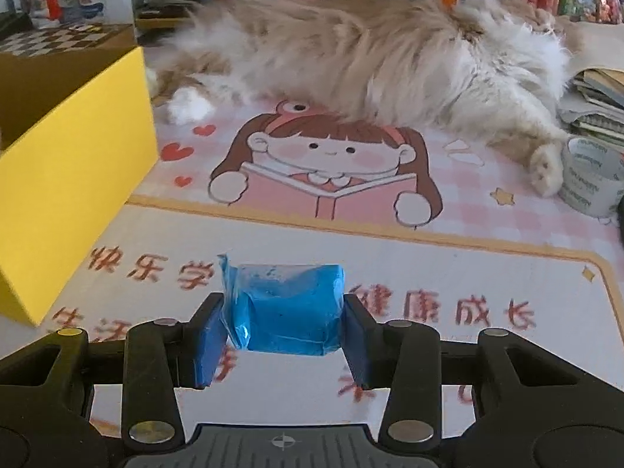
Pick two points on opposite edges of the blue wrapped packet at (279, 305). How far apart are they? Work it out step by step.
Physical size ≈ 2.7 cm
Endpoints: (276, 353), (283, 265)
Size in the image = √((283 − 276)² + (353 − 265)²) = 88 px
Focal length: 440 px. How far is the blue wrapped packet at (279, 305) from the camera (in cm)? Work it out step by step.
Depth = focal length × physical size ÷ size in the image = 440 × 2.7 ÷ 88 = 13.5 cm
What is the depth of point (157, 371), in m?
0.074
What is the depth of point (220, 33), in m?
0.488
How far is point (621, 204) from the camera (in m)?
0.347
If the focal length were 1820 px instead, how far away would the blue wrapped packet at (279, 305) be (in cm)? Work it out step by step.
Depth = focal length × physical size ÷ size in the image = 1820 × 2.7 ÷ 88 = 55.8 cm
